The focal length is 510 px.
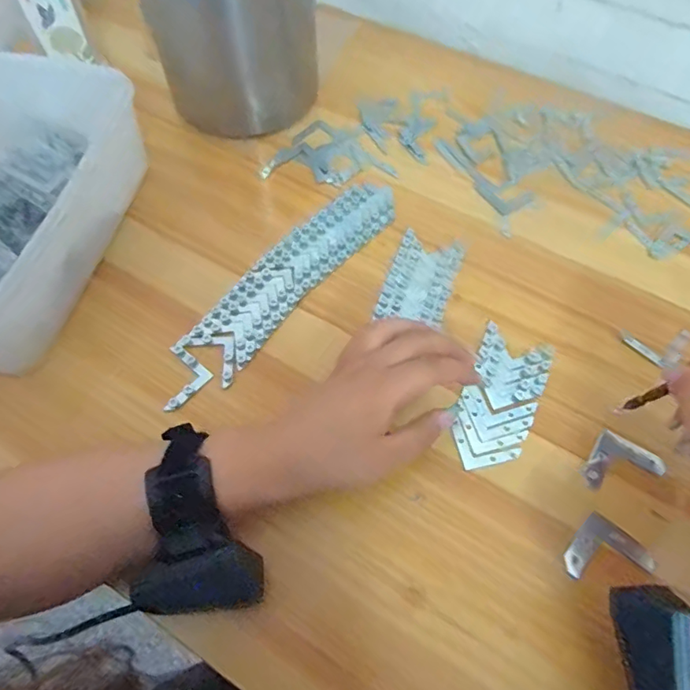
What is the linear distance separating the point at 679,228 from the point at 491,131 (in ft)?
0.617

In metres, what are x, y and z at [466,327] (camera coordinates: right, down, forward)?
(0.096, -0.013, 0.407)

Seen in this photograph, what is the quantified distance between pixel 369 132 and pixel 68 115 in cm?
26.4

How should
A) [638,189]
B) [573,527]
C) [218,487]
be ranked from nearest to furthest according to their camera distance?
[218,487] < [573,527] < [638,189]

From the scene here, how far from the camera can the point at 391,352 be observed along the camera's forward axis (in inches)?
12.34

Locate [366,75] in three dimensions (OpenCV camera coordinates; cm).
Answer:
(2.2, -28.0, 54.8)

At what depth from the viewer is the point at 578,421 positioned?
363 mm

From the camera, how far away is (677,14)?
0.465 m

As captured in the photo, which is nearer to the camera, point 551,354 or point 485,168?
point 551,354

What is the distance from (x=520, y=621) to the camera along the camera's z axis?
0.991 feet

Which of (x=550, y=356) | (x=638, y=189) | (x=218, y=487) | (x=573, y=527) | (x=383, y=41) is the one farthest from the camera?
(x=383, y=41)

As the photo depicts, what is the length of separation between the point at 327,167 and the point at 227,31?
14.0cm

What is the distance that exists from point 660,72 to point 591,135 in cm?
8.6

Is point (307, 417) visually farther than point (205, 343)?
No

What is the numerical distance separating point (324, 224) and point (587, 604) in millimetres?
343

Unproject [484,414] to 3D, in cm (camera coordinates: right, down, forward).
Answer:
(9.9, 5.0, 36.1)

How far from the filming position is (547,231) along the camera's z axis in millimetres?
438

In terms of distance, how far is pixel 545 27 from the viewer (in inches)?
20.97

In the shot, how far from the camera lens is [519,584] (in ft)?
1.016

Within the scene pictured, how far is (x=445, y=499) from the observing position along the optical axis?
332 millimetres

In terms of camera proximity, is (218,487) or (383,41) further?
(383,41)

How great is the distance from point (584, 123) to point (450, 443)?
1.200 feet

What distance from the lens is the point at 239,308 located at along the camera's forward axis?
1.346ft
